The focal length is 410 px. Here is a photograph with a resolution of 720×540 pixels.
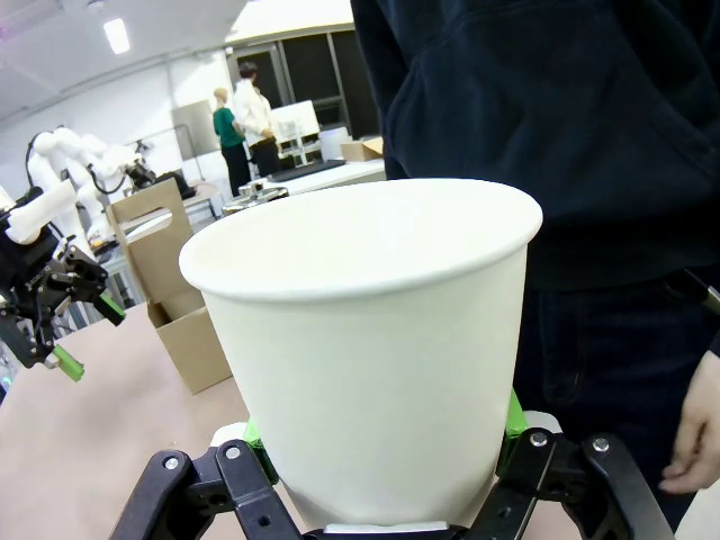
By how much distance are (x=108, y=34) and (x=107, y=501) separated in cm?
456.4

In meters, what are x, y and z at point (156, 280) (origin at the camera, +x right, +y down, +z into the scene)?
(-0.244, 0.002, 0.453)

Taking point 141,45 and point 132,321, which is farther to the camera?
point 141,45

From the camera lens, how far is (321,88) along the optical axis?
5967mm

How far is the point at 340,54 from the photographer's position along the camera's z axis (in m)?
5.918

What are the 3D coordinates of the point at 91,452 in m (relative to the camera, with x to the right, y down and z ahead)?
(-0.294, 0.191, 0.352)

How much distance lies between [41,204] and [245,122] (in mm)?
3890

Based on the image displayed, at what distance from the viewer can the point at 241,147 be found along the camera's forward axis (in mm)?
4271

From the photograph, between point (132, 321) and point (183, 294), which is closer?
point (183, 294)

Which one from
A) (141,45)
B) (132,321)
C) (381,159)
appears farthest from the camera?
(141,45)

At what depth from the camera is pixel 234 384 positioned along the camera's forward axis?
433mm

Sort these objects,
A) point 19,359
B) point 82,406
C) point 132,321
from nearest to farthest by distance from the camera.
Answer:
1. point 19,359
2. point 82,406
3. point 132,321

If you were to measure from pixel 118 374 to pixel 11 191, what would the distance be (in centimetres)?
621.6

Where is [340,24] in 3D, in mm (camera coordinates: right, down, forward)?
(-315, -4068, 5692)

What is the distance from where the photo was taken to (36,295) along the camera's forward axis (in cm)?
31.1

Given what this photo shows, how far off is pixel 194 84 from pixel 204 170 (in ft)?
4.422

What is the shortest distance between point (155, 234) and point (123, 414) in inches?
8.59

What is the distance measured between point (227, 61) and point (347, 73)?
6.252ft

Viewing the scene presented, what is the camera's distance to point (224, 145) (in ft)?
14.005

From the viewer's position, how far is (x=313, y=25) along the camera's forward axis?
5.509 metres

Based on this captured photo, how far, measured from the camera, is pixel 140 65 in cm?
486.5

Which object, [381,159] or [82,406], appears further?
[381,159]

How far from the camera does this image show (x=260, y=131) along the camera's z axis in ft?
12.583
